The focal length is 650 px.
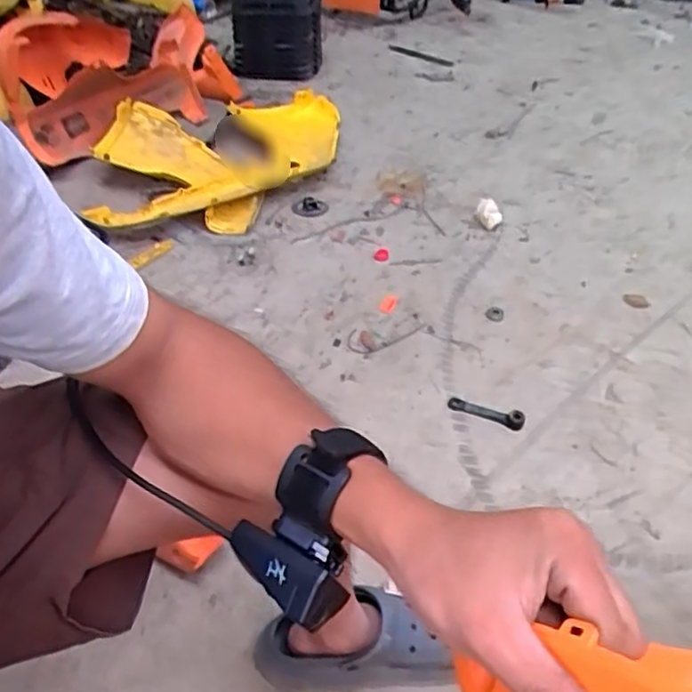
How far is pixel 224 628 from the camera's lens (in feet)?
2.646

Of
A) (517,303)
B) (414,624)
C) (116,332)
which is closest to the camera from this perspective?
(116,332)

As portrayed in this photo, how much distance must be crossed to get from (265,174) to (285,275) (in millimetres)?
338

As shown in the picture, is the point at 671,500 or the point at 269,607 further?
the point at 671,500

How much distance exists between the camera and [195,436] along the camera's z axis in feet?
1.257

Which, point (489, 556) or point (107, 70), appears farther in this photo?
point (107, 70)

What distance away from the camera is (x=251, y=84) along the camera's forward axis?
1.827 metres

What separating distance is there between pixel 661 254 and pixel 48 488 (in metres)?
1.340

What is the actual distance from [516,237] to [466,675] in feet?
4.044

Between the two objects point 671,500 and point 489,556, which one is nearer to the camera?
point 489,556

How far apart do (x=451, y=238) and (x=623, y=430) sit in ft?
1.787

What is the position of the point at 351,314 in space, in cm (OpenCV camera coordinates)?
(1.1, -5.9, 122.2)

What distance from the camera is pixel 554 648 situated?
266mm

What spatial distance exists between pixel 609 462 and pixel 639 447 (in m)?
0.068

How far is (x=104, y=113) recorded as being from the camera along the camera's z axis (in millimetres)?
1623

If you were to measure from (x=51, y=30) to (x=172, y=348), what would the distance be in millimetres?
1667

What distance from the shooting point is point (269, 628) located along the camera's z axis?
783 mm

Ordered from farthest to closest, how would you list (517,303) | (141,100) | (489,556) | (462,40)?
(462,40) → (141,100) → (517,303) → (489,556)

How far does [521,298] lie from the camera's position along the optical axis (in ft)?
4.198

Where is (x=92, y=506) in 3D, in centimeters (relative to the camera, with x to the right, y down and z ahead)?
(-17.2, 10.9, 44.3)

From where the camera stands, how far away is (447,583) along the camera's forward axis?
0.938ft

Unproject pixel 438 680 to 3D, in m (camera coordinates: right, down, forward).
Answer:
(0.108, 0.390, 0.762)

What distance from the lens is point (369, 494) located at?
1.083ft
